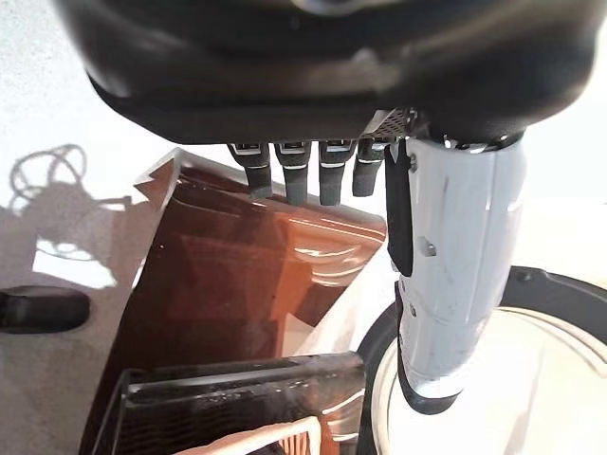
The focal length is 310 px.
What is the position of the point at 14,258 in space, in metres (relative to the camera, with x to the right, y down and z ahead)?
(-0.432, 0.053, 0.440)

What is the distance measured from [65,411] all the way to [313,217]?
0.494m

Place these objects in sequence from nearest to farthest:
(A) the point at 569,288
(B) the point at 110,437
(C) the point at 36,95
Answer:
(B) the point at 110,437, (A) the point at 569,288, (C) the point at 36,95

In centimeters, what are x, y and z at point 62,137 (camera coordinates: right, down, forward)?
(-40.3, -13.4, 49.0)

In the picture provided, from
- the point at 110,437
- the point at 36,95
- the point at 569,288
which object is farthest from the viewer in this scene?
the point at 36,95

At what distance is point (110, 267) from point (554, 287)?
63.3 cm

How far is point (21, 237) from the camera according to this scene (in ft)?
1.464

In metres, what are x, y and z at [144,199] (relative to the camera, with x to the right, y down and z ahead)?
(-0.299, -0.039, 0.544)

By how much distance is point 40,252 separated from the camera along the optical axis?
1.496 ft

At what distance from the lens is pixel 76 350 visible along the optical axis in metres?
0.467

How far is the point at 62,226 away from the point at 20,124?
165 millimetres

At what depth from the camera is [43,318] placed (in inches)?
16.44

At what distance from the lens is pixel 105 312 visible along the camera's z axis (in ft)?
1.611

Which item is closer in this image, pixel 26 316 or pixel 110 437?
pixel 110 437

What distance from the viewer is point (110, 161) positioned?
52.3cm

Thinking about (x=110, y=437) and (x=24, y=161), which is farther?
(x=24, y=161)

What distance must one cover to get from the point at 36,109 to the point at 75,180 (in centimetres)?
12.2

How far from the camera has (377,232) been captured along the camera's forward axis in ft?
1.174

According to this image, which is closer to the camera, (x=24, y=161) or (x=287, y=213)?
(x=287, y=213)

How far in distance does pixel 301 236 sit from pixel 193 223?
0.368ft

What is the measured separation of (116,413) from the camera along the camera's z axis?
0.811ft

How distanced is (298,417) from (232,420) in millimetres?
72

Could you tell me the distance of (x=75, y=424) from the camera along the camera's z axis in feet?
1.520
